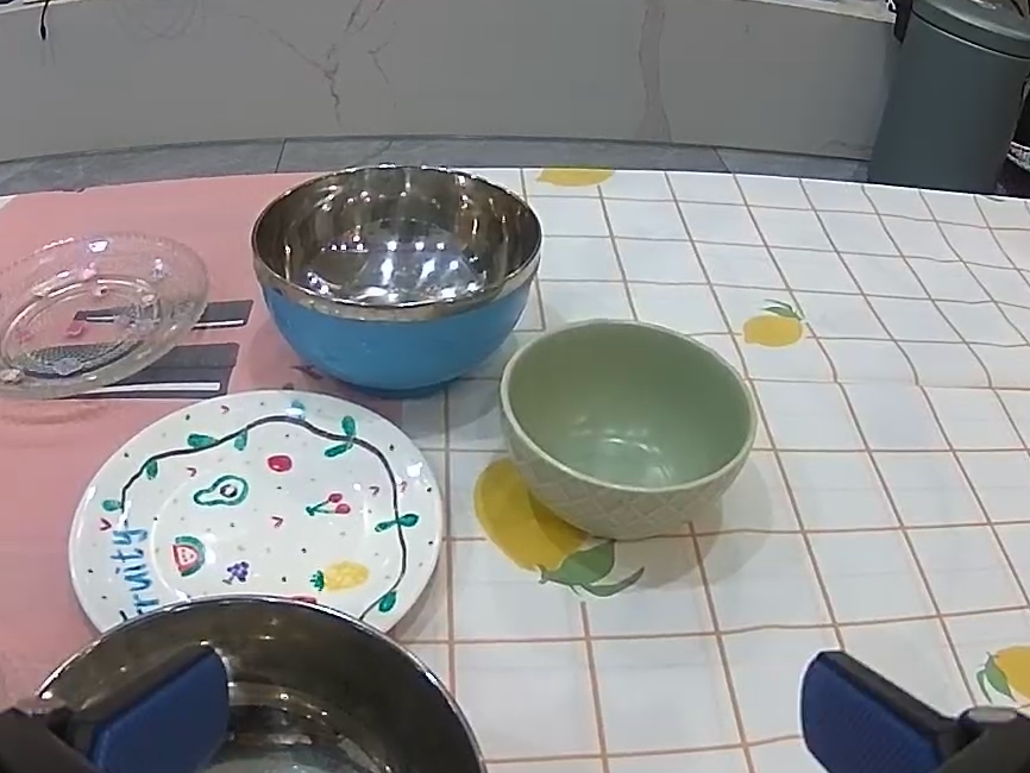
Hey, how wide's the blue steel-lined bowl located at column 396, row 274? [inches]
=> Just about 4.5 in.
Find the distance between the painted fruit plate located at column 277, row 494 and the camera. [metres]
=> Its depth is about 0.356 m.
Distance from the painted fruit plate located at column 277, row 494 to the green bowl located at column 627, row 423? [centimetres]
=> Around 15.0 cm, point to point.
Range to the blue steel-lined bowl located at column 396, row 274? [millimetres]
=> Estimated at 416 mm.
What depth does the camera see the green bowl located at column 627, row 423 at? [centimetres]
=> I'd estimate 38.0 cm.
